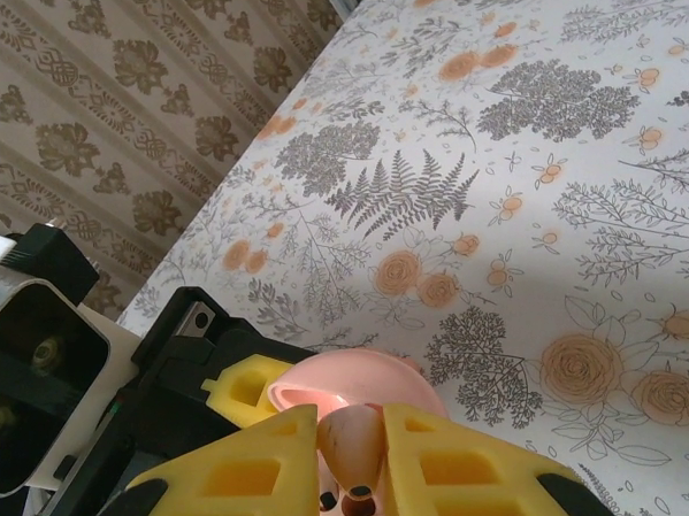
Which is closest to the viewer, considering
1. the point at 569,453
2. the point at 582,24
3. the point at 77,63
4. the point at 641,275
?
the point at 569,453

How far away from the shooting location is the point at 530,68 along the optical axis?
0.391 m

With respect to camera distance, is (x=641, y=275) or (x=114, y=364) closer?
(x=114, y=364)

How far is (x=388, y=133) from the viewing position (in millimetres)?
458

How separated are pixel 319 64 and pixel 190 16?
0.606 feet

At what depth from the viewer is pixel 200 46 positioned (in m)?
0.623

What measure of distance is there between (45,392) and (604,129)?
0.352 metres

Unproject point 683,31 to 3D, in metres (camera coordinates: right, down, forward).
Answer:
(0.245, -0.164, 0.320)

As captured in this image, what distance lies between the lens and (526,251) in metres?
0.299

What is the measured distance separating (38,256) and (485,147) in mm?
335

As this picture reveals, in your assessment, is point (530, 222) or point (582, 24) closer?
point (530, 222)

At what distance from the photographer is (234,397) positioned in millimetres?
133

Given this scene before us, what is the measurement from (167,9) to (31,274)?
60.0cm

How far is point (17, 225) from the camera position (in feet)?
1.790

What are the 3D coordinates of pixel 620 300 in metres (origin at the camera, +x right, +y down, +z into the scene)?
(0.154, 0.024, 0.249)

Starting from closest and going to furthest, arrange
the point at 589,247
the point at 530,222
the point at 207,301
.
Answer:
the point at 207,301
the point at 589,247
the point at 530,222

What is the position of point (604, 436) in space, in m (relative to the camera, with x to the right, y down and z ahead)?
(0.129, 0.088, 0.220)

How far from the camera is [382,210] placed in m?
0.400

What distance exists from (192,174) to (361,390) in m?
0.624

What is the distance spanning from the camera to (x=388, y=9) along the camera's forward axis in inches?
24.11

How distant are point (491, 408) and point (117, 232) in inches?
21.75

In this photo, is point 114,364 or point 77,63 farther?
point 77,63

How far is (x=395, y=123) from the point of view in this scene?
46.0 cm
